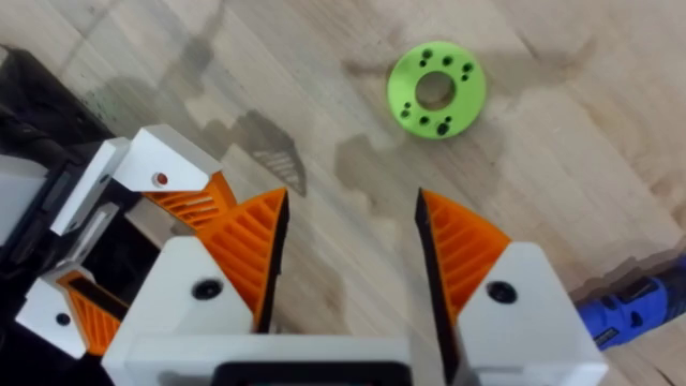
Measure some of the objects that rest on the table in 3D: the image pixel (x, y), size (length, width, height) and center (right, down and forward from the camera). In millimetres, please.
- green round disc: [467, 76], [88, 84, 21], [87, -97, 370] mm

